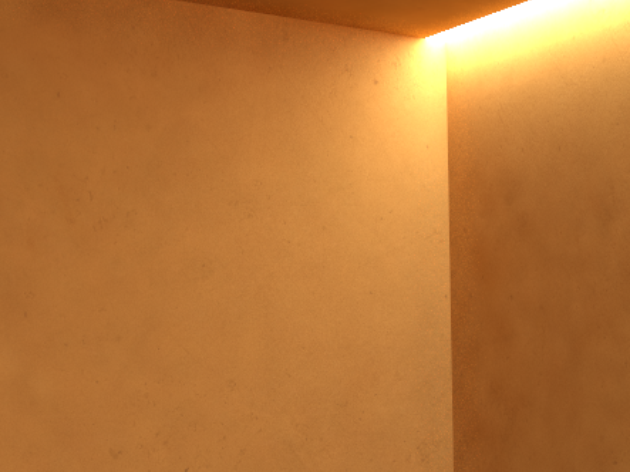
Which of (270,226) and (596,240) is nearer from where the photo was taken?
(596,240)

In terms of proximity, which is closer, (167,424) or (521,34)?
(167,424)

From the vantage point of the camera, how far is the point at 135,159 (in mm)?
5415

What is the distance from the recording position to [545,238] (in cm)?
552

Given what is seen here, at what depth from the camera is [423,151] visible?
241 inches

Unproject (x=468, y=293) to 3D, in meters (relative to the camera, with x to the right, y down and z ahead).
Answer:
(0.73, 0.27, 6.01)

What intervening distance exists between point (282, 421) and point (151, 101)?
149cm

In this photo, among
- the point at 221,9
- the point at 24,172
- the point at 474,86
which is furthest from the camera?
the point at 474,86

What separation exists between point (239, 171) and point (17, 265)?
1.05 metres

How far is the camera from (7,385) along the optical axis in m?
5.08

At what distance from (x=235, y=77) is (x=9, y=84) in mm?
978

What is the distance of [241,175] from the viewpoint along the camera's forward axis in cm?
565

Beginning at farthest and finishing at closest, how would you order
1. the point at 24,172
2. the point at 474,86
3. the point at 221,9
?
the point at 474,86, the point at 221,9, the point at 24,172

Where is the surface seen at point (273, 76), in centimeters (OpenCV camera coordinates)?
(-18, -71, 577)

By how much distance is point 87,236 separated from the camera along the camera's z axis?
5.28m

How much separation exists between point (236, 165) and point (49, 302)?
1.02 meters

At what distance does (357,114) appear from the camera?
5966 millimetres

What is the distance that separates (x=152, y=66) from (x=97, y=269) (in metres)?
0.90

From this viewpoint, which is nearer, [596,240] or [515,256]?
[596,240]

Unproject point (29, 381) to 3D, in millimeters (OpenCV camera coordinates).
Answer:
(-1116, 579, 5121)

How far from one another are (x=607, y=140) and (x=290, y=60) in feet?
4.95

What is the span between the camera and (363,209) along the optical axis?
594cm

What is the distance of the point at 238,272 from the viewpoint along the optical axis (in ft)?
18.4
